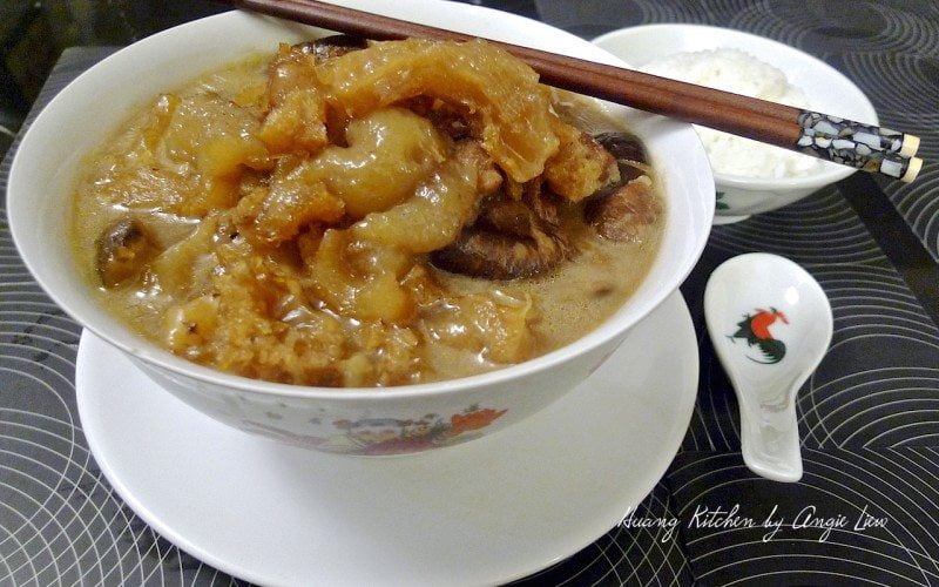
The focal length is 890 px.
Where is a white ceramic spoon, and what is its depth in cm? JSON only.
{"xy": [768, 351], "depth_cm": 27.6}
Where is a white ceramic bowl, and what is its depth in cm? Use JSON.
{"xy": [769, 53], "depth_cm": 41.1}
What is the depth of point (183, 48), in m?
0.25
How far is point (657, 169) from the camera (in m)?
0.23
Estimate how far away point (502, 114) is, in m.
0.21
